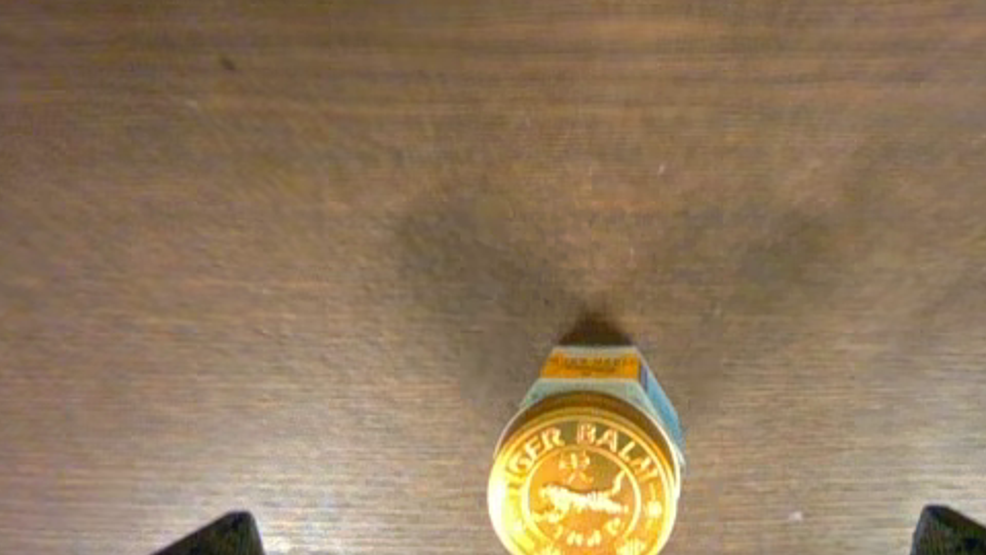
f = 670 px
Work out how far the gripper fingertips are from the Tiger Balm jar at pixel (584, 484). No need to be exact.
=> ~4 cm.
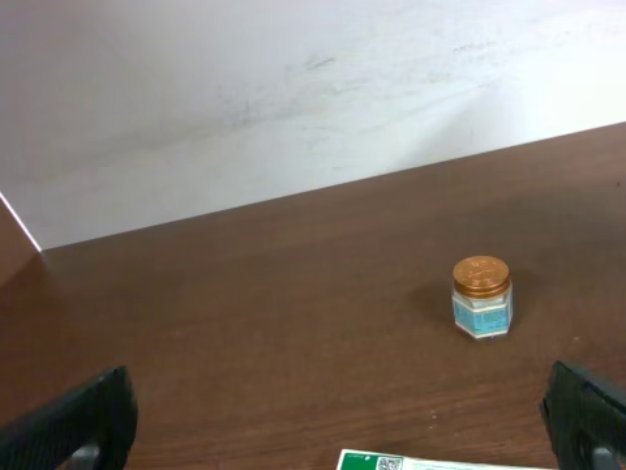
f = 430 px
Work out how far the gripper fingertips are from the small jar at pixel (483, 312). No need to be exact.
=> ~23 cm.
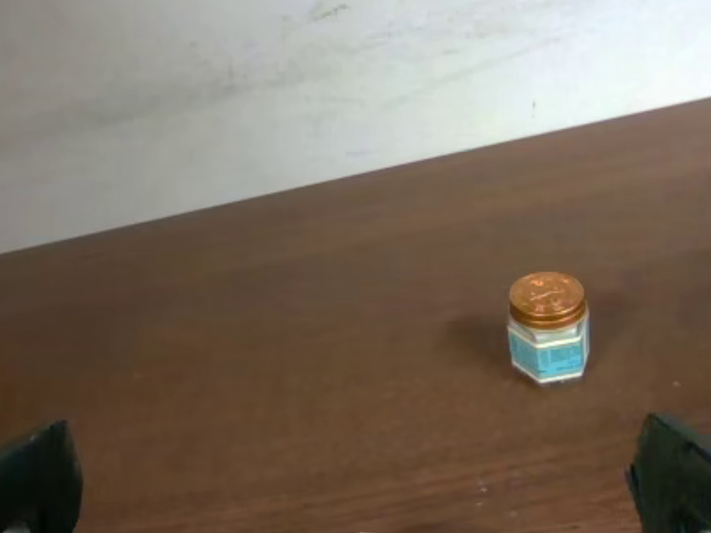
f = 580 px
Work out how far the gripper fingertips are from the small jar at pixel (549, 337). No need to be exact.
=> ~23 cm.
